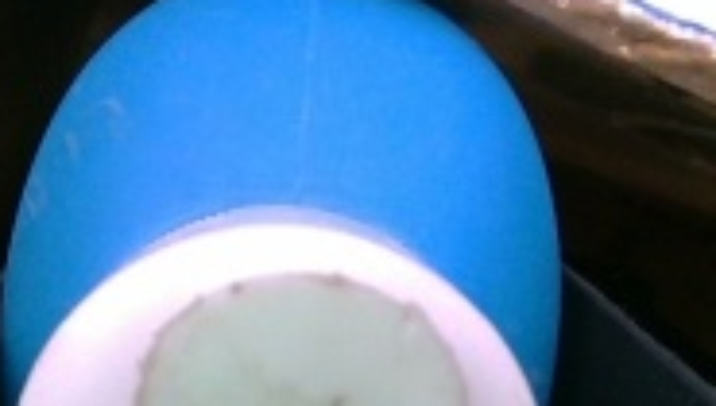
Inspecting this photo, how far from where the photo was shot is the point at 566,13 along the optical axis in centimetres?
7.9

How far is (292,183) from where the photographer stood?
70 mm

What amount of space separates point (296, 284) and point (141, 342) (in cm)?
1.2

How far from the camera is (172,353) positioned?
0.06m

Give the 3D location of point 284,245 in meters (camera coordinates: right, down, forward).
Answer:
(-0.005, 0.003, 0.060)

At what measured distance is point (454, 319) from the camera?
6.2cm

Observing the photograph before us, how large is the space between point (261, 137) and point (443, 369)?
26 mm

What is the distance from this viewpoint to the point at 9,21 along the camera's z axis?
0.505 feet

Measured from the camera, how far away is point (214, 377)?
0.06 metres

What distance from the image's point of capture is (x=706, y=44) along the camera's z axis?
78mm

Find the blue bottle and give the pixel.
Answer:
[284, 206]

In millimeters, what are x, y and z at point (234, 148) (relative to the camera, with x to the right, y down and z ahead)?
(-11, -5, 72)

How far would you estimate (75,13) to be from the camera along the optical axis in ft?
0.66

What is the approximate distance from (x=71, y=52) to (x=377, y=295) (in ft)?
0.57
